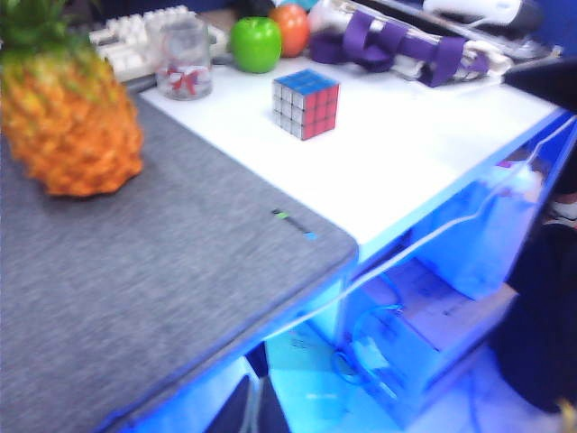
**Question:** Does the cube fit in 100 mm of space side to side?
**Answer:** Yes.

**Question:** Which has the larger distance to the camera, the green apple or the cube?
**Answer:** The green apple.

